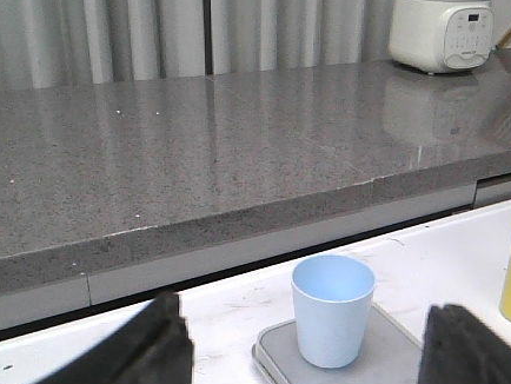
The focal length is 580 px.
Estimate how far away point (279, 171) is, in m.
0.793
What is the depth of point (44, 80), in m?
1.107
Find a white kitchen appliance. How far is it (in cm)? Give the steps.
Position in the image: (440, 31)
Endpoints: (393, 10), (491, 12)
Span in pixels = √((491 − 393)² + (12 − 10)²) = 98 px
Physical span ≈ 22.2 cm
Depth = focal length × physical span ÷ span in pixels = 580 × 22.2 ÷ 98 = 131.4 cm
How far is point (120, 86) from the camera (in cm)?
114.9
